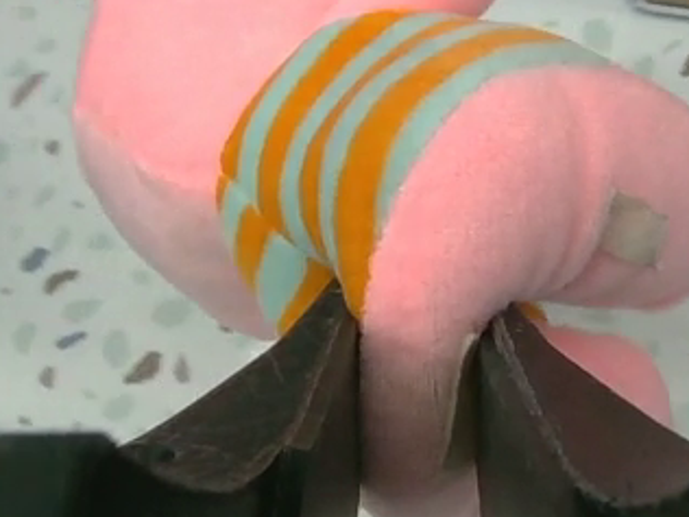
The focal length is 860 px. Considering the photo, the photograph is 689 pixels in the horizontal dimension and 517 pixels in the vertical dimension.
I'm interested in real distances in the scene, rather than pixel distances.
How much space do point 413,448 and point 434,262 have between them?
0.086 feet

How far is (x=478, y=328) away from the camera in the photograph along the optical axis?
0.116 meters

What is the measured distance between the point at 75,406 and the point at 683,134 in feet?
1.139

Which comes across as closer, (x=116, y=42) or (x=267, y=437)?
(x=267, y=437)

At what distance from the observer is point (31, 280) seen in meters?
0.449

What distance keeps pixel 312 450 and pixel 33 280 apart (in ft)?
1.300

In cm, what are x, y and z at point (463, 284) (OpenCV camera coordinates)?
(1.6, 0.3, 11.2)

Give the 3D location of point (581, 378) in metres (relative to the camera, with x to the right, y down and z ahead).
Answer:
(0.027, 0.014, 0.097)

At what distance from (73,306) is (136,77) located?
0.263 m

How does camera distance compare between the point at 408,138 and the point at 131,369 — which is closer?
the point at 408,138

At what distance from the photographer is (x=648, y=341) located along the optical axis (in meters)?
0.327

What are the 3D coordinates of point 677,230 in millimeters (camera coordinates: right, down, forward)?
(51, -4, 127)

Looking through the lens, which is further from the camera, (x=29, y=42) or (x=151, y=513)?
(x=29, y=42)

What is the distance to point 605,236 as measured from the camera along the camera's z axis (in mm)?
123

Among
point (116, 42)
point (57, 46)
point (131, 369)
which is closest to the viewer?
point (116, 42)

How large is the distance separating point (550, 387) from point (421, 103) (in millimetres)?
45

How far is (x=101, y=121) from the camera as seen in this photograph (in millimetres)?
199

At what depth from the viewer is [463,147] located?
11.2 cm

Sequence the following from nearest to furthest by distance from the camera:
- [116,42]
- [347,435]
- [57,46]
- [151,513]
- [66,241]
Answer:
[151,513] < [347,435] < [116,42] < [66,241] < [57,46]

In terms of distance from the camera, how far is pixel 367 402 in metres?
0.118

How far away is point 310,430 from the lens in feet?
0.281

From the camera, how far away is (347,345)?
0.114 metres
